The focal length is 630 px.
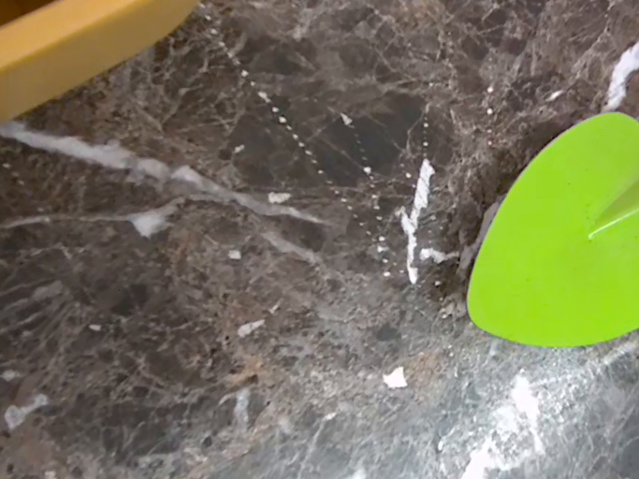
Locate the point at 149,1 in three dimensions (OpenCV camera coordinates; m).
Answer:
(-0.030, -0.042, 0.136)

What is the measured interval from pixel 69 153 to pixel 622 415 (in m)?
0.19

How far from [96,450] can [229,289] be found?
52 mm

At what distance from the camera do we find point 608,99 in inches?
8.52

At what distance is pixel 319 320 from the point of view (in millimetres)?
198

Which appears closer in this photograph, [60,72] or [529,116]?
[60,72]

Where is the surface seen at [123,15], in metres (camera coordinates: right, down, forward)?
(-0.034, -0.039, 0.134)

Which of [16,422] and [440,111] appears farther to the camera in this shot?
[440,111]

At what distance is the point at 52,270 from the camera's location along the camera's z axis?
0.19 metres

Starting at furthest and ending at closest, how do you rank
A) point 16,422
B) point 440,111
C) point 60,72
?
point 440,111 → point 16,422 → point 60,72

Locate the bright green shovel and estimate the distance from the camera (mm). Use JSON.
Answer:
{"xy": [578, 246], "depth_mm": 202}

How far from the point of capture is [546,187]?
0.20 metres

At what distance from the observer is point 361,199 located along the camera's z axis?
20.2 centimetres

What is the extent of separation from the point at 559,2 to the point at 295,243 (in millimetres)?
123

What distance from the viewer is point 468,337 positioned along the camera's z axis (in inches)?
8.04

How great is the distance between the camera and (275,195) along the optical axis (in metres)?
0.20

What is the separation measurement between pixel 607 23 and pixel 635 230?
0.240 feet

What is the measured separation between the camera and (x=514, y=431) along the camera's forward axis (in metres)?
0.20
